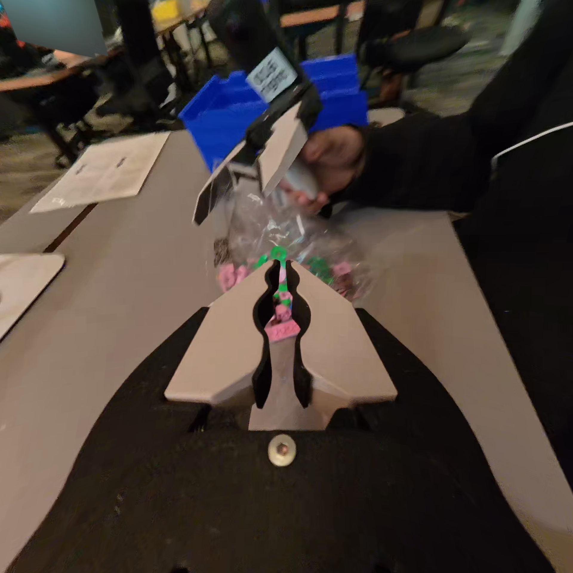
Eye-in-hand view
Question: Which sits closer to the camera, the grey table near <124, 294> or the blue bin near <223, 118>, in this frame?
A) the grey table
B) the blue bin
Answer: A

Question: Depth of pixel <336, 32> from the viewer?
A) 31.5 cm
B) 117.7 cm
C) 48.8 cm
D) 75.8 cm
Answer: B

Question: Distance of pixel <197, 61> from the lens?
A) 333.9 cm
B) 217.5 cm
Answer: A

Question: the depth at pixel <491, 66>?
A) 252.4 cm
B) 415.6 cm
Answer: A

Question: Pixel <464, 398> is it farther from camera than pixel <208, 291>?
A) No
B) Yes
Answer: A

Question: How far does the camera sit from pixel <313, 186>?
A) 20.4 cm
B) 12.3 cm
Answer: A

Question: i need the depth for pixel <534, 55>
A) 22.1 cm
B) 11.4 cm
C) 82.0 cm
D) 42.5 cm
Answer: A

